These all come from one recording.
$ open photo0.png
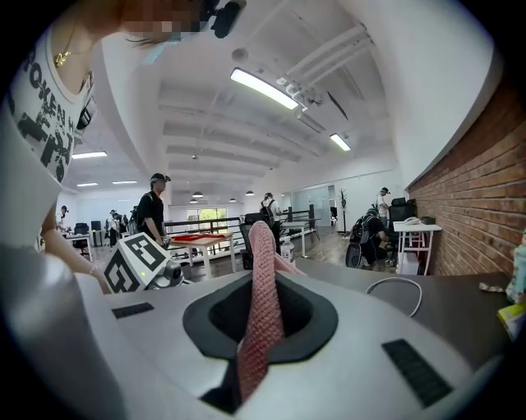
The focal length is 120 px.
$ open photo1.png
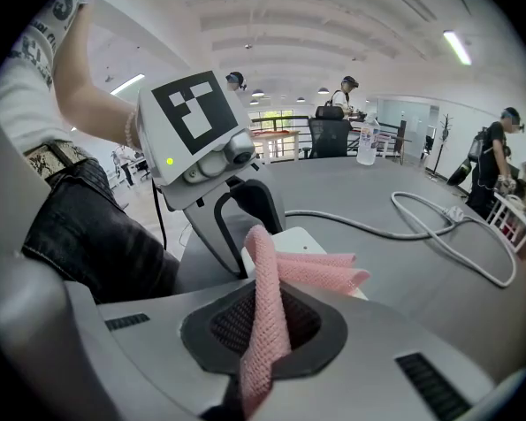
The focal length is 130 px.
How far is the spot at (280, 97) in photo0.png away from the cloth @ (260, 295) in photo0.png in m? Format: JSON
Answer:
{"estimate_m": 2.39}
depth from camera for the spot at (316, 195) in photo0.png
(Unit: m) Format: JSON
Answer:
{"estimate_m": 5.44}
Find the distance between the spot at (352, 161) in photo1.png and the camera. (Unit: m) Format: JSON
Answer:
{"estimate_m": 0.48}
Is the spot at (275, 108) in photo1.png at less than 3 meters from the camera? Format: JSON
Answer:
{"estimate": false}
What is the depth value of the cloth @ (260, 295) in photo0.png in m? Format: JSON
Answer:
{"estimate_m": 0.07}
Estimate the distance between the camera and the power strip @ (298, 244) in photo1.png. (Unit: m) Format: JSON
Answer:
{"estimate_m": 0.15}
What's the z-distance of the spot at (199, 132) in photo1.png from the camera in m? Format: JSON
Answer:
{"estimate_m": 0.08}
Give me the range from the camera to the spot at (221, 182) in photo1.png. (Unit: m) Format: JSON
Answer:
{"estimate_m": 0.13}
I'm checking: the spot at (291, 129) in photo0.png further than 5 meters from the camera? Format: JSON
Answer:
{"estimate": false}
